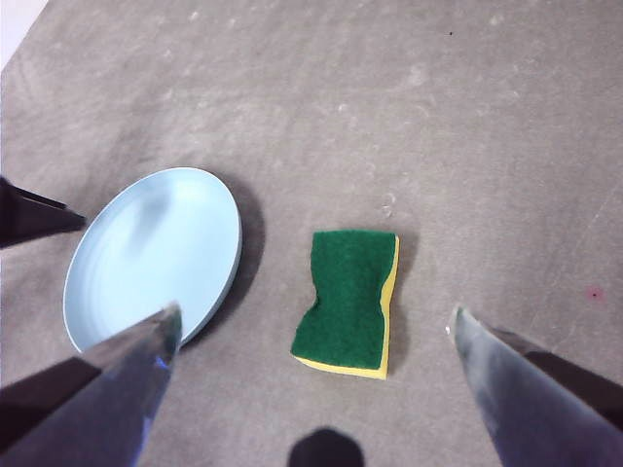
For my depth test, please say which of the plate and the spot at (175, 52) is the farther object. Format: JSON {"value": "spot at (175, 52)"}
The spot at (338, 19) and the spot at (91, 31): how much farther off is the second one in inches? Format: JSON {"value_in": 9.0}
